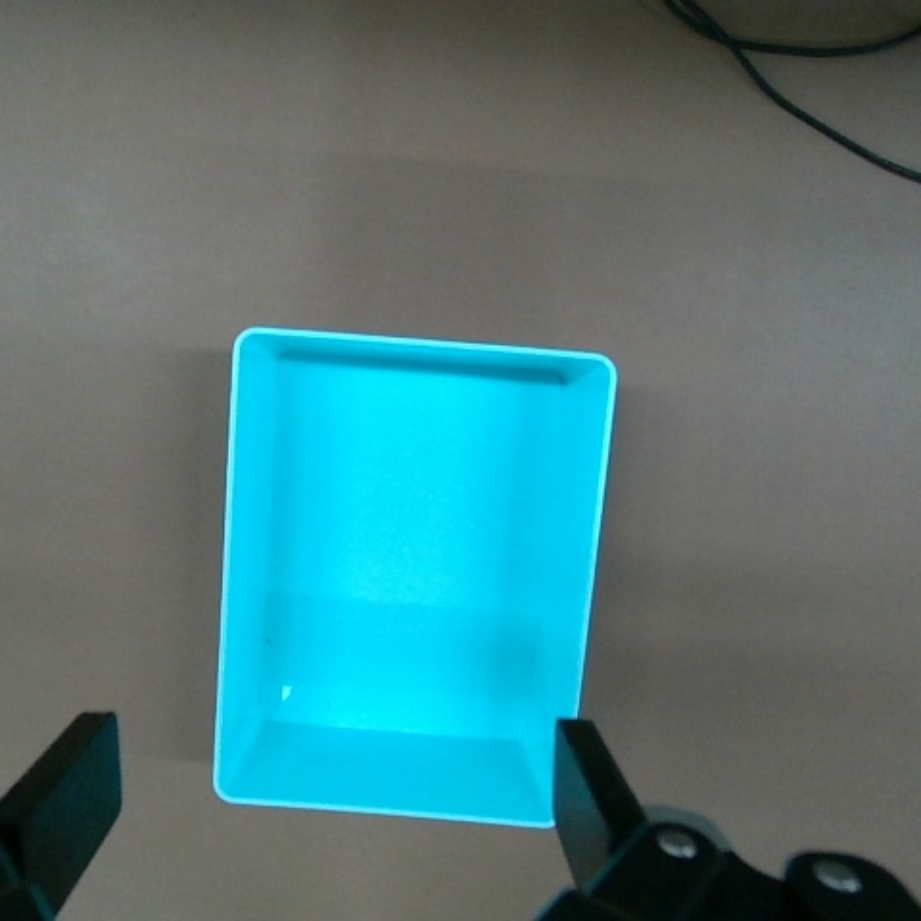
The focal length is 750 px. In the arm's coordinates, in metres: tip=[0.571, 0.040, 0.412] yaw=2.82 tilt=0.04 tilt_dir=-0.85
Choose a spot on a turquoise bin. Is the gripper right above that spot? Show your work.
Turquoise bin: at (415, 480)
Spot straight below the gripper: (392, 488)
Offset right in the image ≈ 0.018 m
Offset up in the image ≈ 0.007 m
Image right, in the arm's axes = (cos(yaw), sin(yaw)) = (cos(2.82), sin(2.82)) = (-0.949, 0.316)
Image up, in the arm's axes = (-sin(yaw), cos(yaw)) = (-0.316, -0.949)
Move = offset right · image right + offset up · image up = 0.018 · (-0.949, 0.316) + 0.007 · (-0.316, -0.949) = (-0.019, -0.001) m
Goal = tip + move = (0.571, 0.040) + (-0.019, -0.001) = (0.552, 0.039) m
Length of the move = √((-0.019)² + (-0.001)²) = 0.019 m
Lined up (within 0.02 m)? 0.019 < 0.02, so yes
